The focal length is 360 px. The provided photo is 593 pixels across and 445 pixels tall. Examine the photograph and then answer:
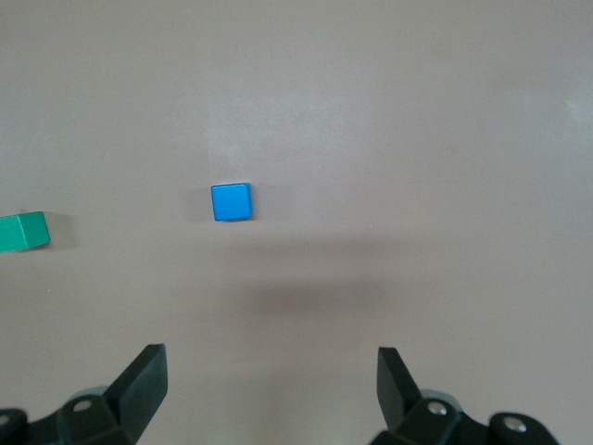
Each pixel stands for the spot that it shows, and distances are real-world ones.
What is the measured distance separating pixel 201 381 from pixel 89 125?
439 millimetres

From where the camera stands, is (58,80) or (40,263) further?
(40,263)

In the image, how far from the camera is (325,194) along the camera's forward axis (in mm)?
551

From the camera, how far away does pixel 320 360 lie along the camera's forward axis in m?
0.59

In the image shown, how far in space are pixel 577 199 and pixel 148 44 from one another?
695 mm

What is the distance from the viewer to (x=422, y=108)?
1.756 ft

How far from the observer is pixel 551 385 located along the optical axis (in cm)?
60.1

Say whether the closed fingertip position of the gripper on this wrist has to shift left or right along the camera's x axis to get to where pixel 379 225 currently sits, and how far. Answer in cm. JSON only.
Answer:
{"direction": "right", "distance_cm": 13.6}

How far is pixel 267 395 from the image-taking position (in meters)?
0.59

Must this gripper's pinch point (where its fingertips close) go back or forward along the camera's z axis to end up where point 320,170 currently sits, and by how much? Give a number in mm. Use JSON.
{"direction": "forward", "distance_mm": 382}

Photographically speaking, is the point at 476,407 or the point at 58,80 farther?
the point at 476,407

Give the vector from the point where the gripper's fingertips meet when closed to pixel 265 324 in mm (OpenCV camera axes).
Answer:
(-43, 103, 414)

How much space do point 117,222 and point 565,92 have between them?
2.333 feet

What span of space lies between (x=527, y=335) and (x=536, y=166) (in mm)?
276

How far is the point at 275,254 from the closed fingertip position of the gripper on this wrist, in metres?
0.40

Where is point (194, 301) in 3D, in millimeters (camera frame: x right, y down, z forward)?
(-167, 124, 571)

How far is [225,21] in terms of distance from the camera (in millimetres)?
514

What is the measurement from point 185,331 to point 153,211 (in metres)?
0.20

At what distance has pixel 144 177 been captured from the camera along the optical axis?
0.54 meters

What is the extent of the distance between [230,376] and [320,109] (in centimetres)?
45.0

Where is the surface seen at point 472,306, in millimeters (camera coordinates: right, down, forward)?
(281, 134, 579)

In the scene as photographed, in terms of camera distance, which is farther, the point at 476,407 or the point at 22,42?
the point at 476,407

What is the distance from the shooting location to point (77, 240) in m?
0.55

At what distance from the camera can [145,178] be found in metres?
0.54

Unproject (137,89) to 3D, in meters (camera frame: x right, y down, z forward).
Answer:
(-0.238, -0.198, 0.525)
